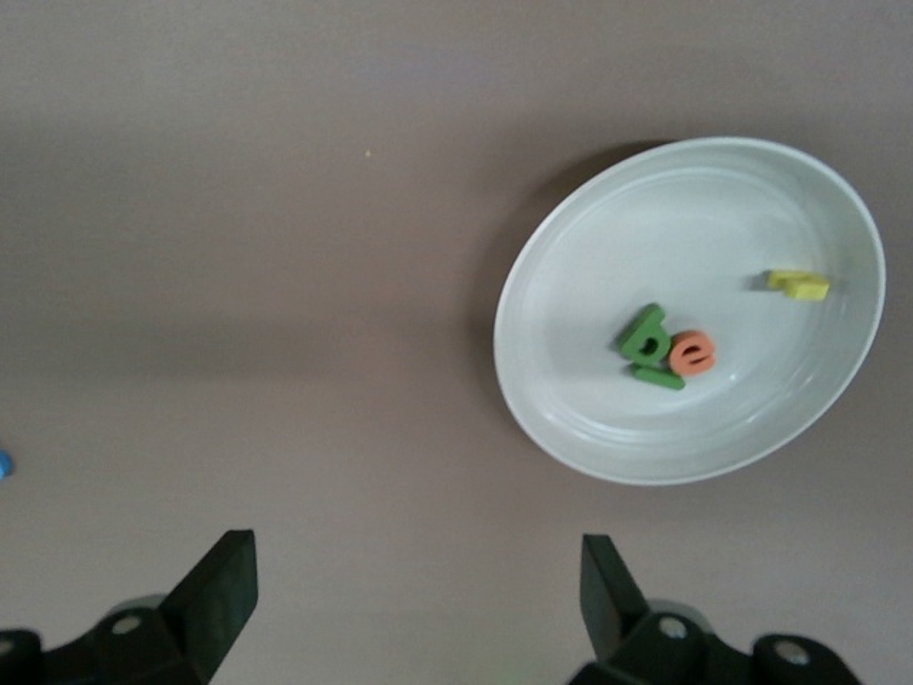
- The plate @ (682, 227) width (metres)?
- 0.20 m
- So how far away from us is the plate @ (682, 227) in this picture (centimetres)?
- 28 cm
